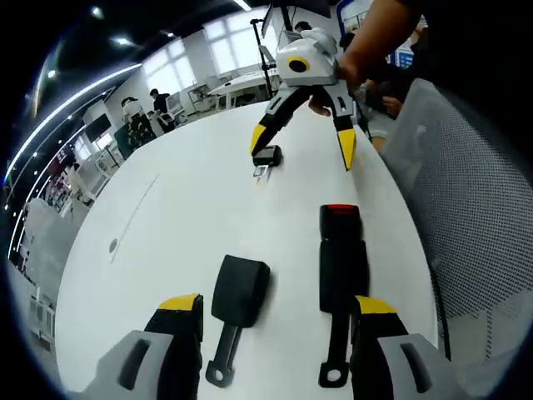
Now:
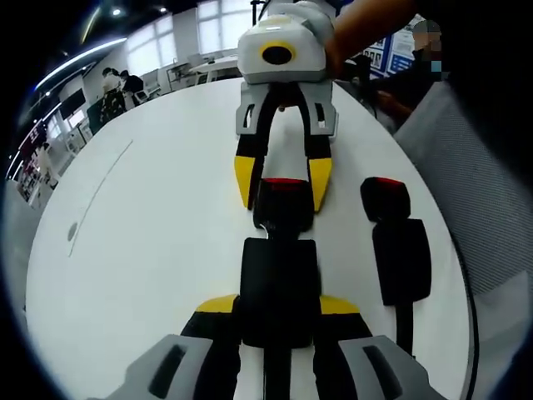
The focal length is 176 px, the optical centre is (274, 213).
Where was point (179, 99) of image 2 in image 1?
[197, 131]
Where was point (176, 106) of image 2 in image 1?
[194, 138]
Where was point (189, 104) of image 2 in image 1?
[204, 137]
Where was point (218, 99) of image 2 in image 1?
[228, 132]
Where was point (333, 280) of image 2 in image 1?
[286, 285]
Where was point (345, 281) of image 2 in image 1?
[295, 286]
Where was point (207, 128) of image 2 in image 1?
[216, 164]
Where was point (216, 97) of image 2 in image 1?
[226, 130]
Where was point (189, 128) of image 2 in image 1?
[203, 164]
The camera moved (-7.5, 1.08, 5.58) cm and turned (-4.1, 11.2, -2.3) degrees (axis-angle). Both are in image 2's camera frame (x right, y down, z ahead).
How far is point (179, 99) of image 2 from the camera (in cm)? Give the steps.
Match in image 1: (197, 131)
Lens distortion: too large to triangulate
Estimated depth ≈ 45.1 cm
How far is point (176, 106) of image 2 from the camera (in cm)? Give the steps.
Match in image 1: (194, 138)
Lens distortion: too large to triangulate
Estimated depth ≈ 40.5 cm
